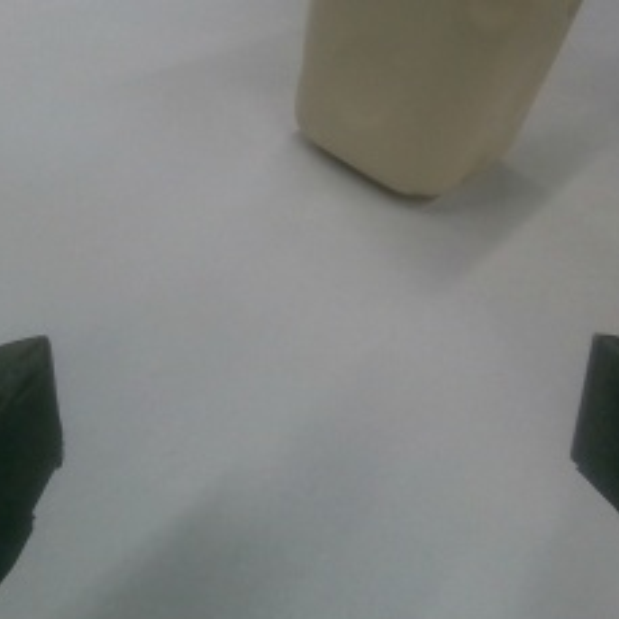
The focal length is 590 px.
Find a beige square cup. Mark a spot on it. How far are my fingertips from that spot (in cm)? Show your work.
Where the fingertips would meet: at (309, 363), depth ≈ 11.4 cm
Beige square cup: at (425, 68), depth ≈ 19.8 cm
Ahead = object depth − fingertip depth = 19.8 − 11.4 = 8.4 cm
Right of the fingertips ≈ 4.7 cm
Down from the fingertips ≈ -9.4 cm
Total distance = √(ahead² + right² + down²) = √(8.4² + 4.7² + (-9.4)²) = 13.5 cm
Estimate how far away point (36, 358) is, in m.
0.082
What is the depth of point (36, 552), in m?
0.131
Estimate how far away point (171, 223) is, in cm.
21.3
